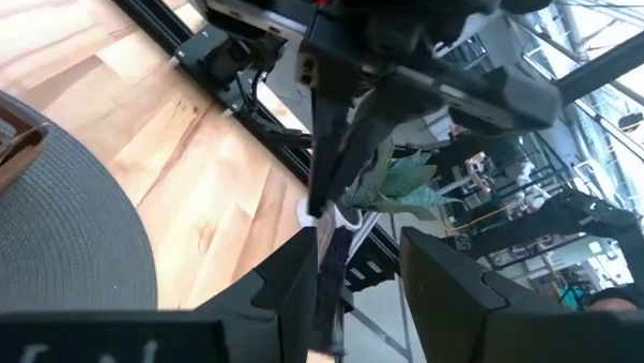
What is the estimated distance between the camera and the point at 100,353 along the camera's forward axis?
0.115ft

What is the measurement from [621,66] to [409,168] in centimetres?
33.8

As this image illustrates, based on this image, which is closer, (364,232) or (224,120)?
(224,120)

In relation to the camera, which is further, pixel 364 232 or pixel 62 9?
pixel 364 232

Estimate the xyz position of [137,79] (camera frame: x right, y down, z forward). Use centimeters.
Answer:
(-23.8, -13.1, 45.0)

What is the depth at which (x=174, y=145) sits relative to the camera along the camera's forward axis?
44.7 cm

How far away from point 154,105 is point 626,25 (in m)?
4.52

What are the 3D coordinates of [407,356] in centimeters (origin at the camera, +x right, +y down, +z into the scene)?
(59.5, 121.9, 238.6)

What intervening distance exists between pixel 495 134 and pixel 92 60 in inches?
17.31

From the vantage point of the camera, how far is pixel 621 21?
10.962ft

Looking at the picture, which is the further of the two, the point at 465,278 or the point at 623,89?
the point at 623,89

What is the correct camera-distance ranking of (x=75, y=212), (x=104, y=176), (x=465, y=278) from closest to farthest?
1. (x=465, y=278)
2. (x=75, y=212)
3. (x=104, y=176)

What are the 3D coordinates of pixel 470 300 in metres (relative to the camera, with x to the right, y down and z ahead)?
(0.027, 0.022, 0.063)

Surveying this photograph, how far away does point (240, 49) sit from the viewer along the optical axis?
0.52 meters

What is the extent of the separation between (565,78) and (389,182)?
1.024 feet

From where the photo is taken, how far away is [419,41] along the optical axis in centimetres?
15.2

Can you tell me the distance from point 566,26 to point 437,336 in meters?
4.93

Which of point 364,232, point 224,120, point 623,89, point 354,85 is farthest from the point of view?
point 623,89

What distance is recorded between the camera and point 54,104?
343 mm

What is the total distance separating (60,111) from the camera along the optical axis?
1.131 feet

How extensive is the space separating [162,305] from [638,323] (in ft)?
1.19

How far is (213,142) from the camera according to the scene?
511mm

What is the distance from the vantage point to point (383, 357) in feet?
7.00
